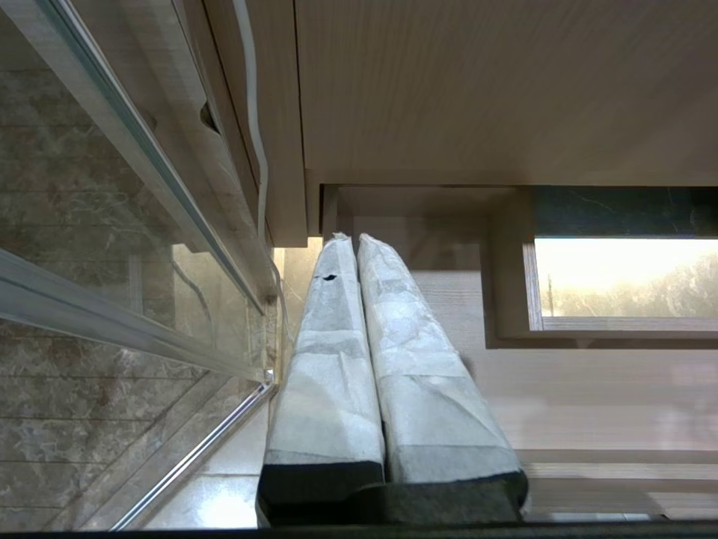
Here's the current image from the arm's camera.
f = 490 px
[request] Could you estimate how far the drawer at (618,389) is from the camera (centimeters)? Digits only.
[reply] 75.7
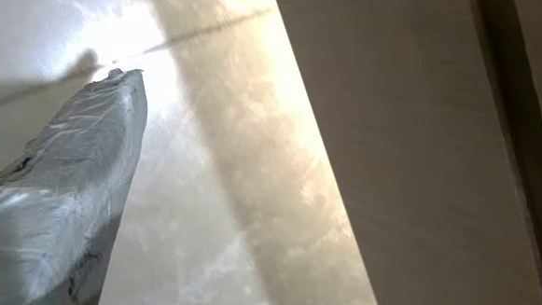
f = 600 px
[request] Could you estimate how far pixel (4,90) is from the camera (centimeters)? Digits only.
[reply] 55.7
